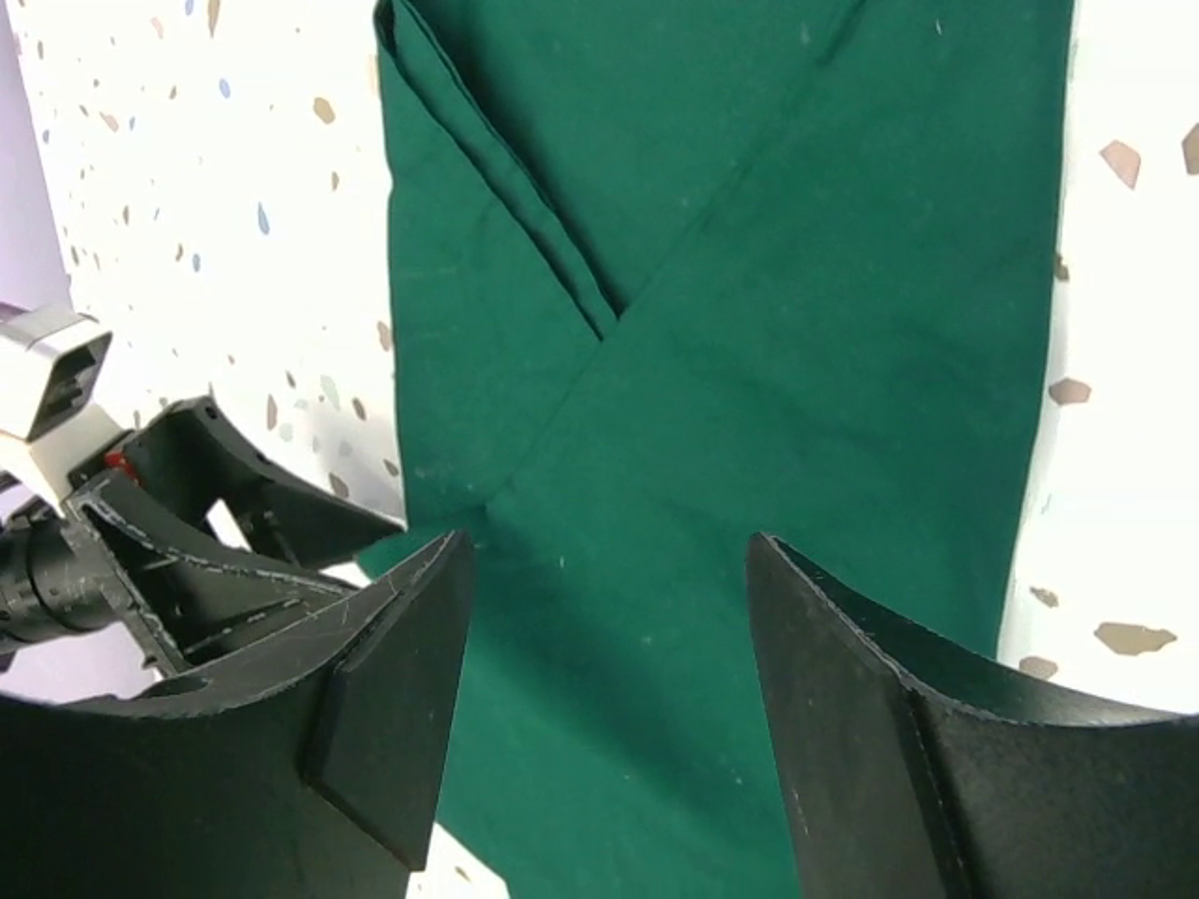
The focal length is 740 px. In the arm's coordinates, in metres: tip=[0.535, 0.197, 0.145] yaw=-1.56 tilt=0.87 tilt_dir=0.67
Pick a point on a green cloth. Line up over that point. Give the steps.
Green cloth: at (722, 251)
Going straight down, the gripper lands at: (814, 454)
Offset right in the image ≈ -0.037 m
Offset up in the image ≈ 0.064 m
Image right, in the arm's axes = (cos(yaw), sin(yaw)) = (cos(-1.56), sin(-1.56)) = (0.011, -1.000)
Image up, in the arm's axes = (-sin(yaw), cos(yaw)) = (1.000, 0.011)
Move = offset right × image right + offset up × image up = -0.037 × (0.011, -1.000) + 0.064 × (1.000, 0.011) = (0.064, 0.038) m
Target = tip + move = (0.535, 0.197) + (0.064, 0.038) = (0.599, 0.235) m
Distance to move = √(0.064² + 0.038²) = 0.074 m
Lined up already (within 0.02 m)? 0.074 ≥ 0.02, so no
